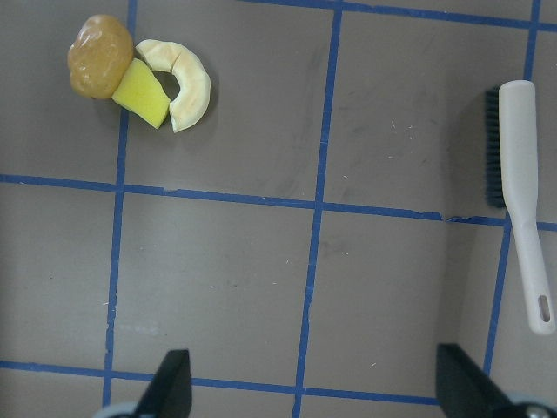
<question>Which way is the trash from the gripper, left or right?</question>
<answer>left</answer>
<question>What's the approach distance from the fingertips to the brush in centimetres? Leave out the unit.</question>
<answer>28.5</answer>
<question>Is the brush located at the right of the gripper, in this picture?</question>
<answer>Yes</answer>
<question>What is the depth gap between the gripper fingertips and the trash, along the approach direction only in centimetres? Leave out the unit.</question>
<answer>31.3</answer>
<question>Looking at the wrist camera feed, what's the up/down separation between the brush and the gripper's pointing line in centimetres? Leave out the unit. Use signs: + is down.</question>
<answer>-4.0</answer>
<question>Report the trash's offset above or below the gripper's aim line in the gripper's frame. Measure in centimetres. Leave out the unit. Positive means down.</question>
<answer>-16.9</answer>
